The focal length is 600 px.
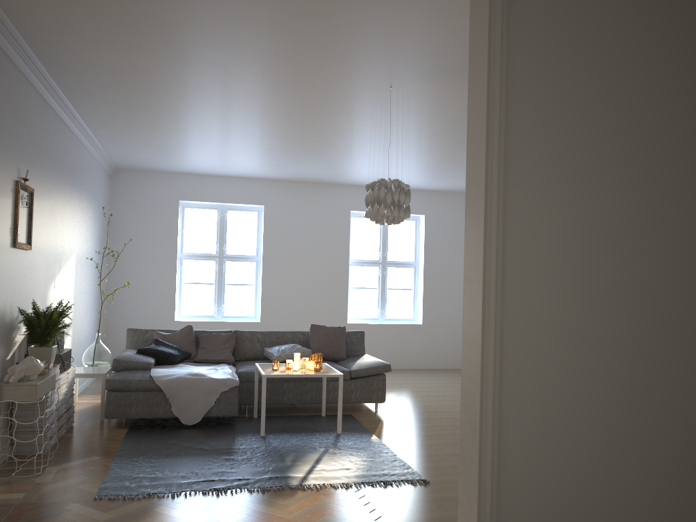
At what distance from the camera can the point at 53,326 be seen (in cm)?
432

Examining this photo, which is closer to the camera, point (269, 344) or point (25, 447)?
point (25, 447)

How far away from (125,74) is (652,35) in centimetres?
373

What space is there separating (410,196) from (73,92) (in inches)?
115

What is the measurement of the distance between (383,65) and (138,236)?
17.7ft

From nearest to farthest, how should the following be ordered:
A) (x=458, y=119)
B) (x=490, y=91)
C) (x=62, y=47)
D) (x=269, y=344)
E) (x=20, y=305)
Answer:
(x=490, y=91) < (x=62, y=47) < (x=20, y=305) < (x=458, y=119) < (x=269, y=344)

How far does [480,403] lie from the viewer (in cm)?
190

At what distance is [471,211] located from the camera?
6.58 ft

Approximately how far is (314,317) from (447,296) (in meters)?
2.16

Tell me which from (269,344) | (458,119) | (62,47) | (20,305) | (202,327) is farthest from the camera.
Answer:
(202,327)

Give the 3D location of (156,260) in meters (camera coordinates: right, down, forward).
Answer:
(-2.69, -0.14, 8.49)

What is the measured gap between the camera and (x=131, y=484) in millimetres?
3639

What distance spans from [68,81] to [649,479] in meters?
4.72

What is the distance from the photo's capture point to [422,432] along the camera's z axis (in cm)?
521

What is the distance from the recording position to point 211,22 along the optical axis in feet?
11.8

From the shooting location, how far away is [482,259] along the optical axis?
6.26 ft

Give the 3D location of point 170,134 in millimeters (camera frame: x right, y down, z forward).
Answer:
(-1866, -1431, 6327)

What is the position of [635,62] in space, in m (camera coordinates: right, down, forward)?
(0.98, -0.71, 2.05)

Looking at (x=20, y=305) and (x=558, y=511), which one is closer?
(x=558, y=511)

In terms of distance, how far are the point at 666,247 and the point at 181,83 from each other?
3824mm

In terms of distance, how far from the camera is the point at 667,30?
2.09 m

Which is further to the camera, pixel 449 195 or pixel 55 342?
pixel 449 195

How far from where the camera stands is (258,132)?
6.14 m
